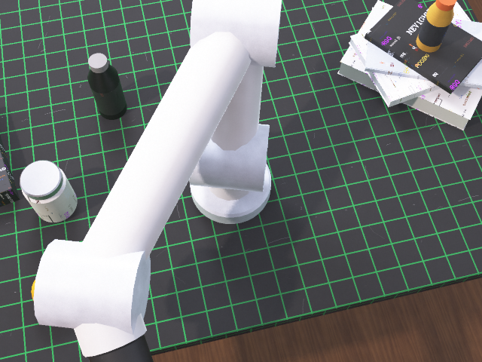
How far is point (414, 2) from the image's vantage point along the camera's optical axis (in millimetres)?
1121

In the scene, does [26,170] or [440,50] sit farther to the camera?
[440,50]

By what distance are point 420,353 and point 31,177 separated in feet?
4.07

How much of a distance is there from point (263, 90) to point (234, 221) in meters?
0.27

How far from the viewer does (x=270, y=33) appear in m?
0.77

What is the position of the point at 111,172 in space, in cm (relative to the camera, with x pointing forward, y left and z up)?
(104.5, 22.1, 1.5)

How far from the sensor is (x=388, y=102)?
41.72 inches

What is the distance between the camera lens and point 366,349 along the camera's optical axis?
67.86 inches

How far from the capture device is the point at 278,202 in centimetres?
102.1

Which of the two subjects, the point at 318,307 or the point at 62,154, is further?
the point at 62,154

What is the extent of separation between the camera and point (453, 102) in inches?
42.12

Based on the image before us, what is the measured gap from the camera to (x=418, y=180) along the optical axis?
3.415 ft

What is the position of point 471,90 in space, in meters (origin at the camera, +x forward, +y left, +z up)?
(1.081, -0.406, 0.160)

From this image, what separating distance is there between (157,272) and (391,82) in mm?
514

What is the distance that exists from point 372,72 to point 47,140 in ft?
1.91

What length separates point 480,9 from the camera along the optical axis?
228.3cm

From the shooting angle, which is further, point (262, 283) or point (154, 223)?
point (262, 283)
